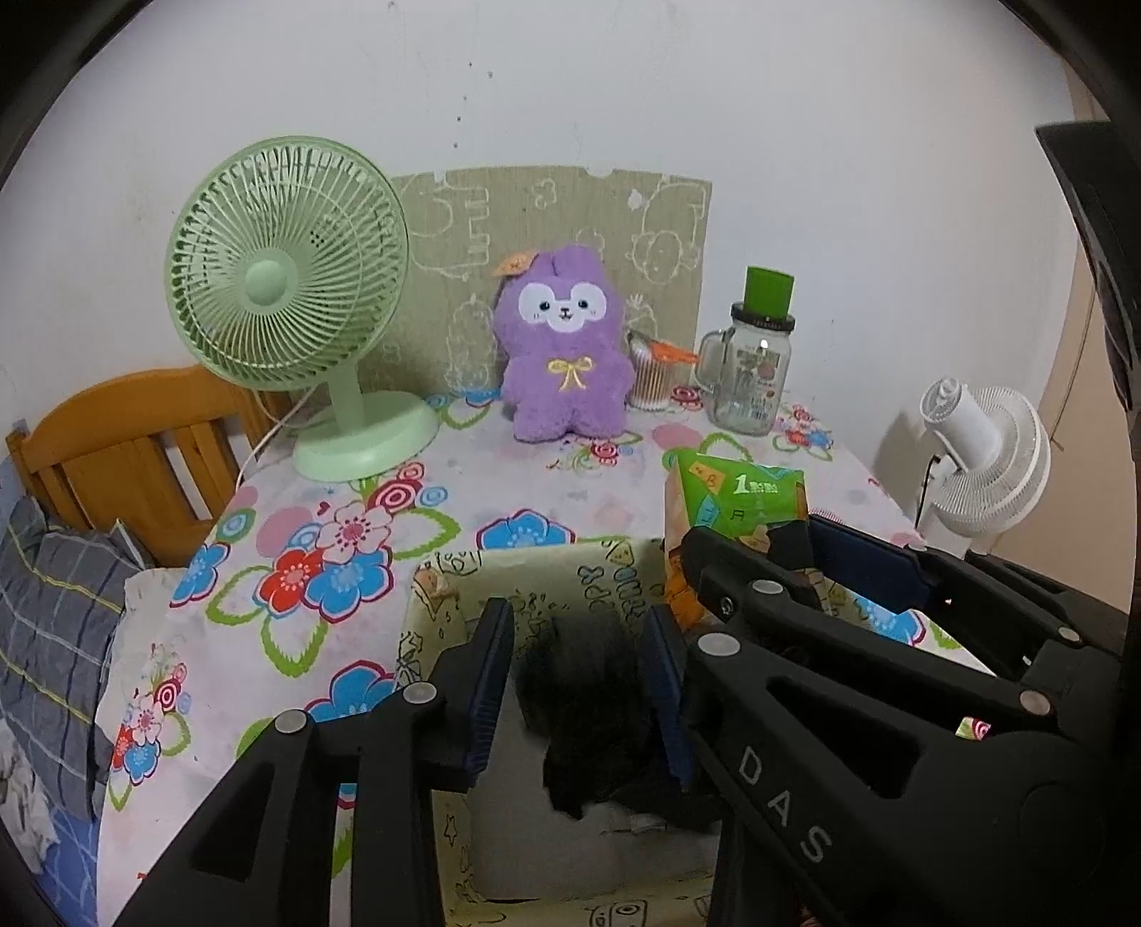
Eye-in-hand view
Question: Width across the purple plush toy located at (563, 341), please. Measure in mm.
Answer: About 129 mm

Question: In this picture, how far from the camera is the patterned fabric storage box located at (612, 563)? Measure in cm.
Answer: About 19 cm

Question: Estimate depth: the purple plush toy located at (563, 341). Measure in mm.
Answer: About 411 mm

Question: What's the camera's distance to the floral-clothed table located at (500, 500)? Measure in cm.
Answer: About 37 cm

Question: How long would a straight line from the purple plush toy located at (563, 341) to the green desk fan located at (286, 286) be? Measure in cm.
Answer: About 26 cm

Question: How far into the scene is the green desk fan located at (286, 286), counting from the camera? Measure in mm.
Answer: About 237 mm

